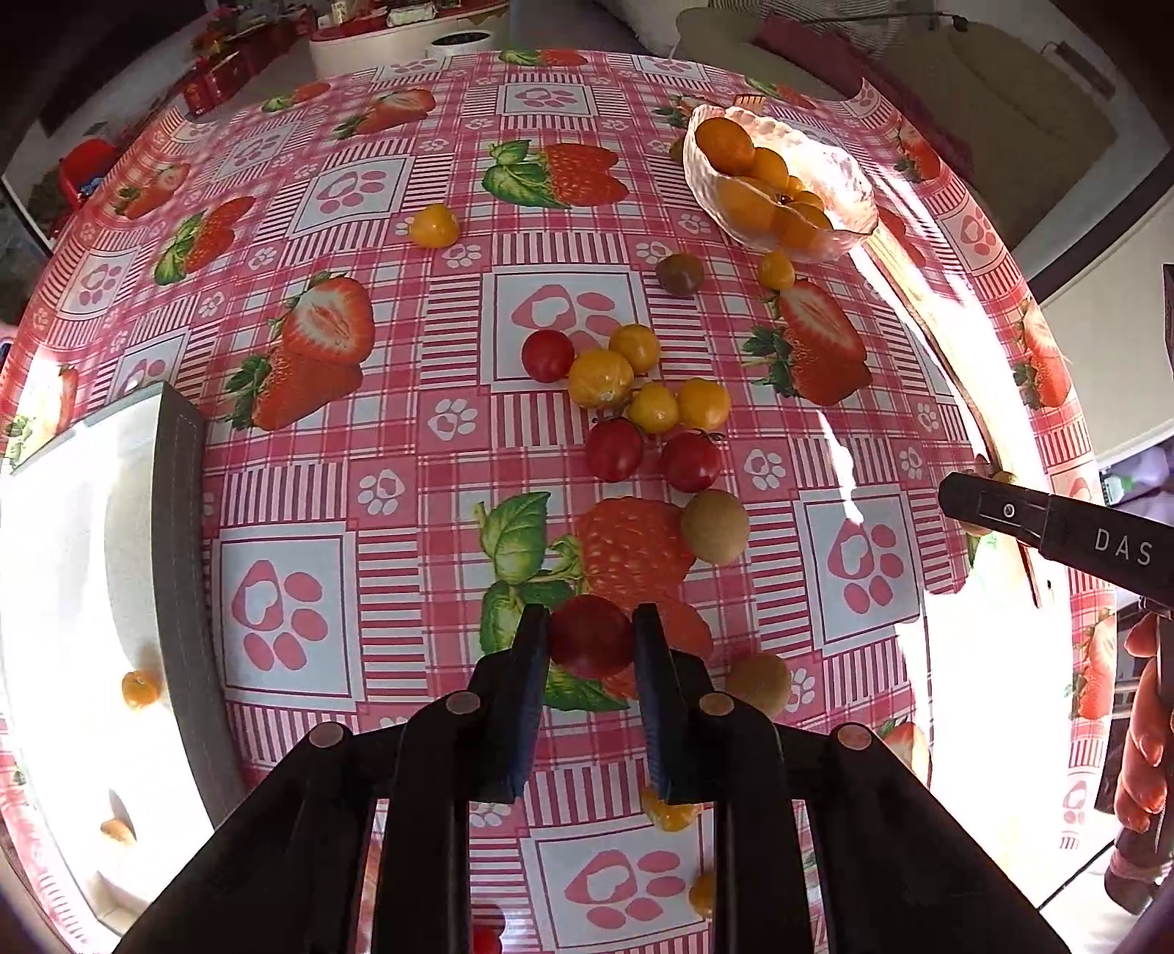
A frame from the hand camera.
In a depth visualization where nearer surfaces are drawn brighter, which would appear brighter, the yellow tomato at (601, 376) or the red tomato at (593, 643)?
Answer:
the red tomato
Suppose someone stood far beyond both objects, looking straight back toward the camera. Which would be farther from them, the red tomato at (593, 643) or the yellow tomato at (601, 376)?
Answer:
the red tomato
